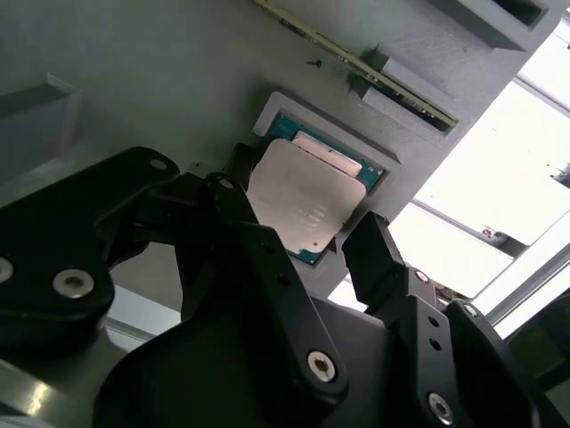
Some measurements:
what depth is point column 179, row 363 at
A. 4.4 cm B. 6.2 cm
B
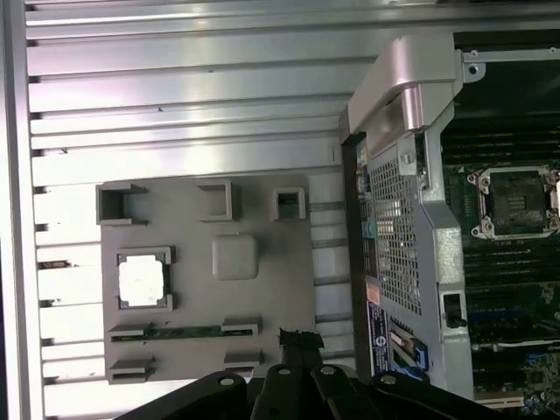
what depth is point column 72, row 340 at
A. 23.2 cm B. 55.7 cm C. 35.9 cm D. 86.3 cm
C
